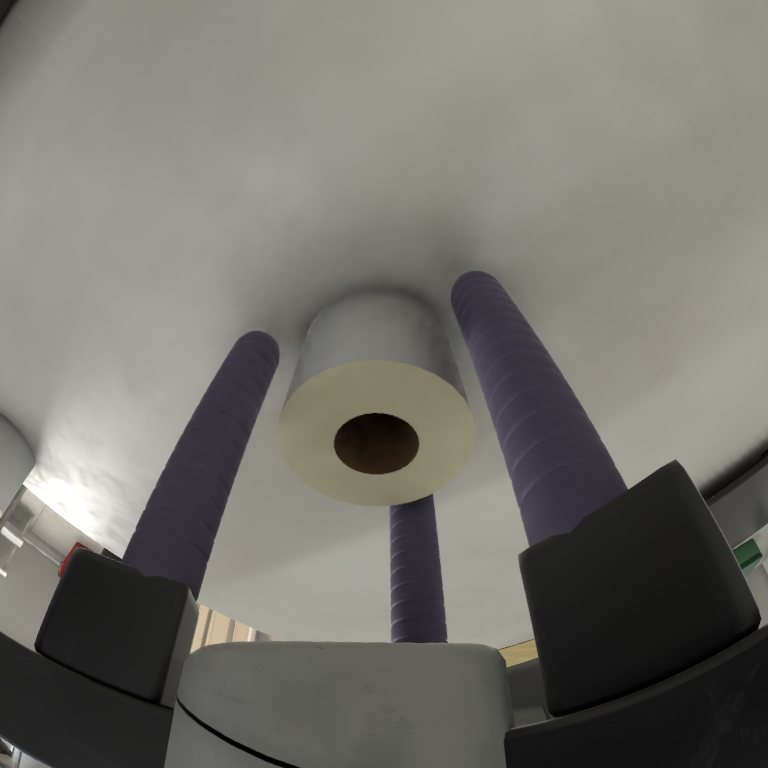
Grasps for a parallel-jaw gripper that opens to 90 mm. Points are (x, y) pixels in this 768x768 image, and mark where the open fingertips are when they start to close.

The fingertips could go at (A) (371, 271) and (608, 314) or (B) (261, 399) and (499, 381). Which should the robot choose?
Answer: B

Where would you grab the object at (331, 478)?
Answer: [[267, 386], [488, 385]]

